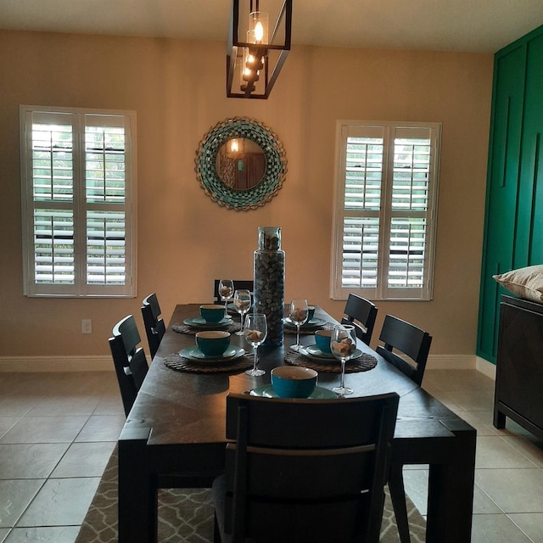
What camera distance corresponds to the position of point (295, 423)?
3.07 ft

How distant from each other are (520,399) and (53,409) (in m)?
2.84

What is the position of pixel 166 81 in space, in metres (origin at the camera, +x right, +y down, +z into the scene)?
(-0.82, -1.48, 3.75)

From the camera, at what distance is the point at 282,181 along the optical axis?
3.86m

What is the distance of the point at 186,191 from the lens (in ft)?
12.5

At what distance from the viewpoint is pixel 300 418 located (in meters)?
0.93

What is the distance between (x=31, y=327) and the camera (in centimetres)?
382

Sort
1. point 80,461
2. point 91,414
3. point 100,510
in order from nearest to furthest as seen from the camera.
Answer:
point 100,510 → point 80,461 → point 91,414

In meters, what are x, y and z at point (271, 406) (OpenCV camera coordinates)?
(0.00, 0.26, 0.93)

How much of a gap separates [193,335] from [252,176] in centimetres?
201

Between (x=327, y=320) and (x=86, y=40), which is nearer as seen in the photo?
(x=327, y=320)

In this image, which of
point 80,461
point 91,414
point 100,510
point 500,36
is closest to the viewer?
point 100,510

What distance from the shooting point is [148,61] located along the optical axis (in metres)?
3.73

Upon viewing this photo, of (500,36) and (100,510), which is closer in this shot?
(100,510)

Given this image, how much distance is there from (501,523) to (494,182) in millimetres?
2740

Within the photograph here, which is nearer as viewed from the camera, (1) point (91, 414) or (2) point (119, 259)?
(1) point (91, 414)

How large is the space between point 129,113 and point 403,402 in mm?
3218

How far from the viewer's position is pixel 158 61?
3736 millimetres

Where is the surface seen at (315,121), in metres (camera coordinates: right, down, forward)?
(0.35, -1.20, 3.85)

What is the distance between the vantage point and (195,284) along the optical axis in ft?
12.8

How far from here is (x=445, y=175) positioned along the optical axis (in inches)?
156

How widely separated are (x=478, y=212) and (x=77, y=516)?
3602 mm

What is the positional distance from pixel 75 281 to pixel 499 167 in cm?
348
